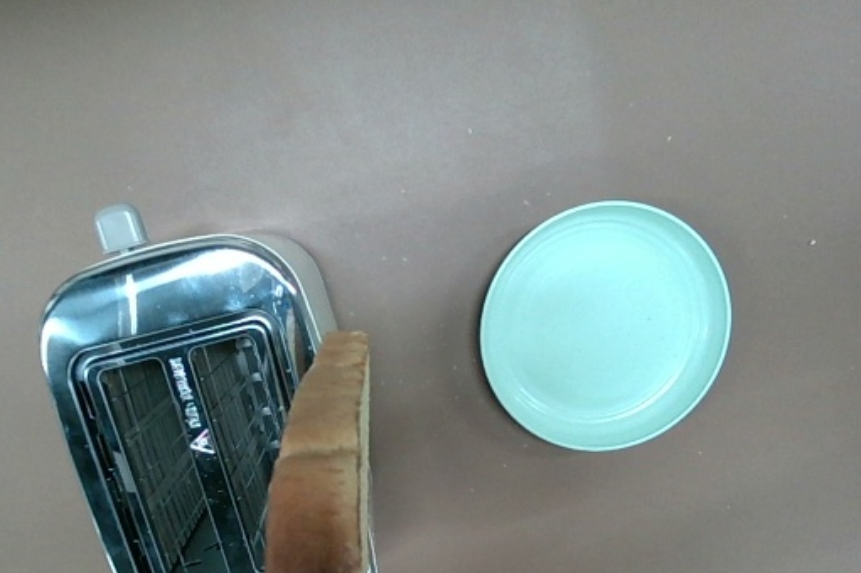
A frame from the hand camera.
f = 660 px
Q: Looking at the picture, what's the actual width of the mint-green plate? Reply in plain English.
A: Something like 198mm.
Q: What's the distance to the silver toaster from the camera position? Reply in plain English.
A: Roughly 364mm from the viewpoint.
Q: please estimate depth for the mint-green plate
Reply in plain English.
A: I'd say 529mm.
